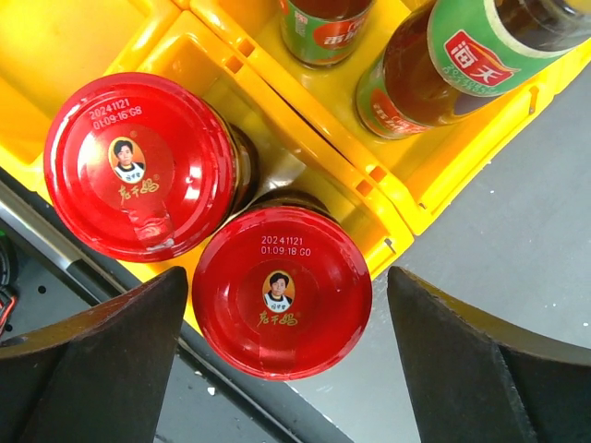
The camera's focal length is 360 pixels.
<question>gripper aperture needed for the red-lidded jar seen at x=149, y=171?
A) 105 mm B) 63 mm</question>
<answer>B</answer>
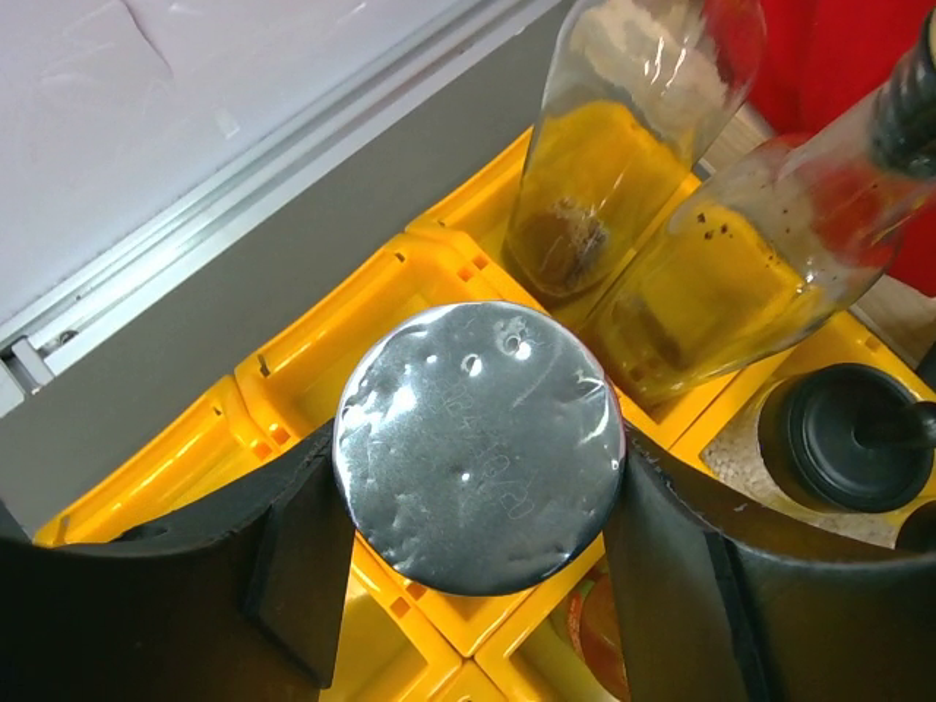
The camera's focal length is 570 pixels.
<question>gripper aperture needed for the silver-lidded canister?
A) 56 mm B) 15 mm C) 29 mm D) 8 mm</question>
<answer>A</answer>
